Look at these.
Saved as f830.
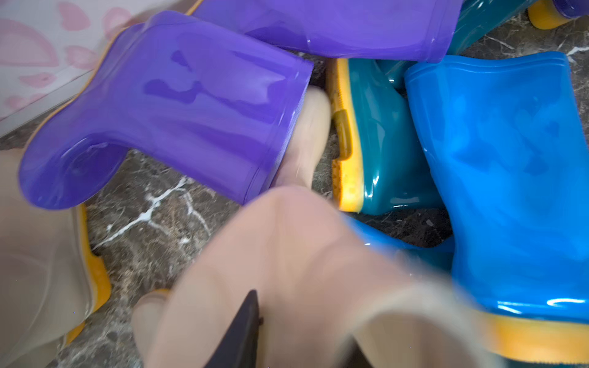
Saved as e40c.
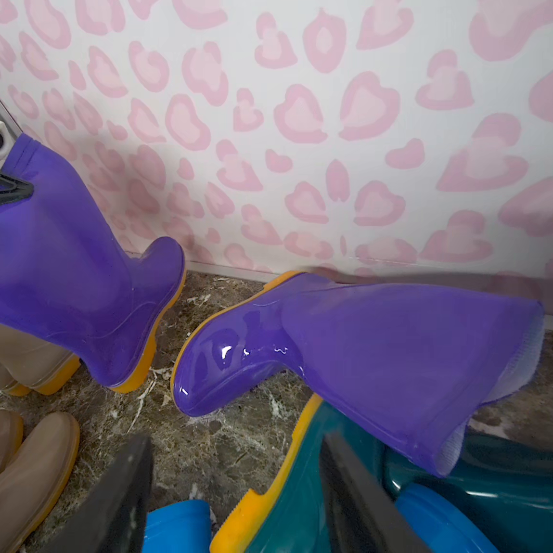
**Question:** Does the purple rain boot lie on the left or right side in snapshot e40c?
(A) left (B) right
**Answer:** B

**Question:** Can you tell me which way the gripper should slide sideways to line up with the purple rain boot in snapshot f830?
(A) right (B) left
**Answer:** B

